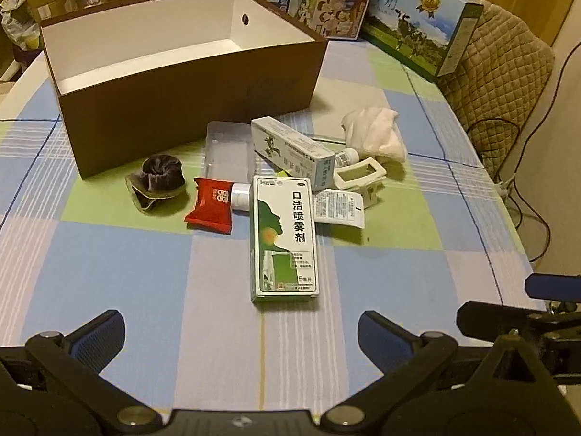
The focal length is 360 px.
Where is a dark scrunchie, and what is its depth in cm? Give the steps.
Location: (161, 174)
Edge pixels: (136, 178), (181, 169)
Apparent span = √((181 − 136)² + (178 − 169)²) = 46 px
Physical span ≈ 5.0 cm
Depth = focal length × physical span / apparent span = 360 × 5.0 / 46 = 39.1 cm
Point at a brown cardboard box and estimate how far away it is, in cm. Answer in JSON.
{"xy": [142, 72], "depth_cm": 32.2}
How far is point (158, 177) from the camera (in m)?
0.359
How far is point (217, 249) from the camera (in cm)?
36.5
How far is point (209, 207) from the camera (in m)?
0.376
